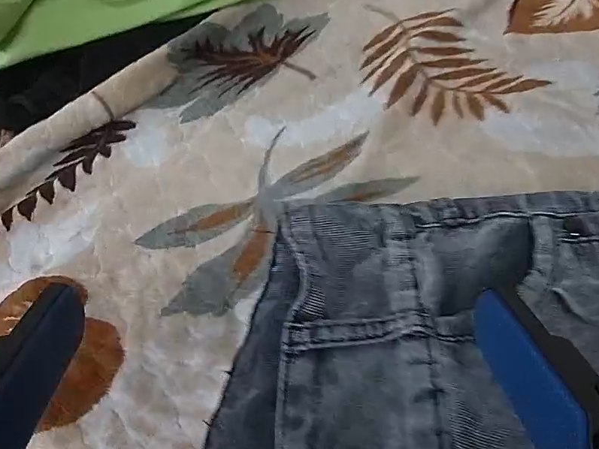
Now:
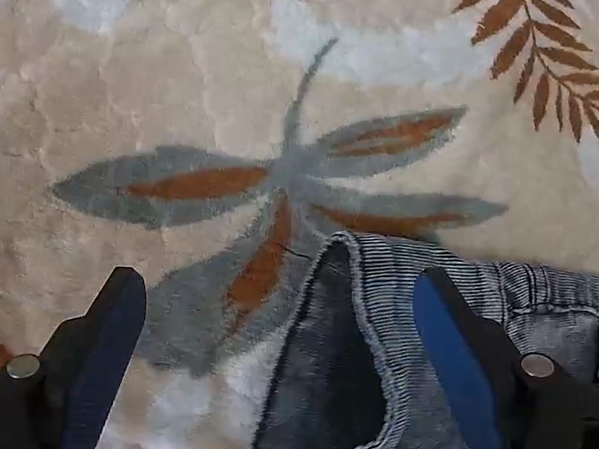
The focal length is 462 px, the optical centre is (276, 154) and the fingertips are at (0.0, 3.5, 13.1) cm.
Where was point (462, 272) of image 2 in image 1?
[365, 210]
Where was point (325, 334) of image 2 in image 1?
[288, 270]
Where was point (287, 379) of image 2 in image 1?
[265, 300]
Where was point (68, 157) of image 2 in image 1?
[142, 225]
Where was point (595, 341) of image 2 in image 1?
[522, 233]
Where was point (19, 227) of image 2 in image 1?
[117, 264]
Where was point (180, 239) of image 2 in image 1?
[205, 248]
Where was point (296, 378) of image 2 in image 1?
[271, 297]
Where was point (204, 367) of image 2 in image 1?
[221, 310]
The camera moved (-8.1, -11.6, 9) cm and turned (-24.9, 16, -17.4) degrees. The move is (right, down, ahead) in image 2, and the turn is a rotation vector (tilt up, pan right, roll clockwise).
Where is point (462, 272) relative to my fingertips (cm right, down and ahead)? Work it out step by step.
Same point in image 1: (365, 210)
Lens distortion: large, but it has little effect on this depth
Corrected for the turn = (365, 210) rotated by (24.9, -16, 17.4) degrees = (246, 11)
Disparity in y = 11 - 272 = -261 px
Pixels from centre = 11 - 154 = -143 px
Depth = (focal length * move down - pixels from centre * move ahead) / disparity = (462 * (-11.6) - (-143) * 9) / (-261) = (-5359.2 - (-1287)) / (-261) = -4072.2 / (-261) = 15.6 cm
Right of the camera: about 6.8 cm
Down from the camera: about 4.3 cm
Offset = (right, down, depth) - fingertips = (6.8, 4.3, 15.6) - (0.0, 3.5, 13.1) = (6.8, 0.8, 2.5) cm
Between the fingers? no
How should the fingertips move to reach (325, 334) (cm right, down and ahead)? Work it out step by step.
Same point in image 1: (288, 270)
Lens distortion: small
Corrected for the turn = (288, 270) rotated by (24.9, -16, 17.4) degrees = (152, 46)
Disparity in y = 46 - 334 = -288 px
Pixels from centre = 46 - 154 = -108 px
Depth = (focal length * move down - pixels from centre * move ahead) / disparity = (462 * (-11.6) - (-108) * 9) / (-288) = (-5359.2 - (-972)) / (-288) = -4387.2 / (-288) = 15.2 cm
Right of the camera: about 1.7 cm
Down from the camera: about 6.3 cm
Offset = (right, down, depth) - fingertips = (1.7, 6.3, 15.2) - (0.0, 3.5, 13.1) = (1.7, 2.8, 2.1) cm
Between the fingers? no
